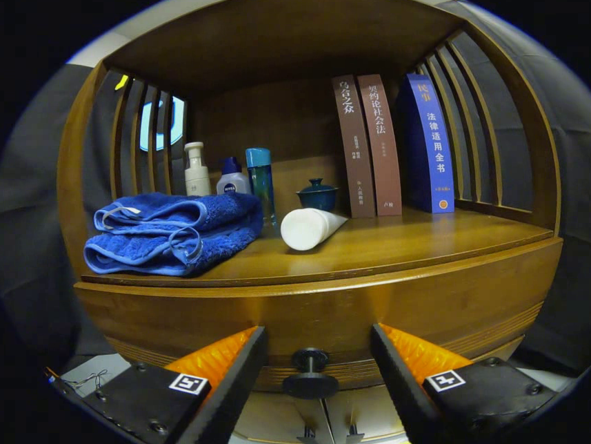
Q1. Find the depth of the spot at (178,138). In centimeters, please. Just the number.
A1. 43.4

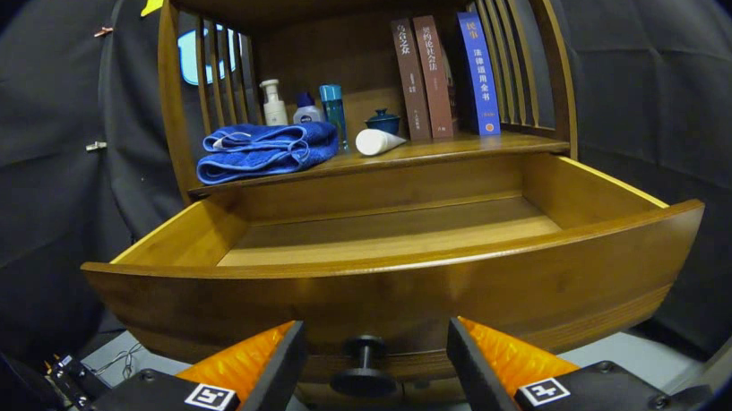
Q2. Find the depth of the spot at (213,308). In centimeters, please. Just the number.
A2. 15.0

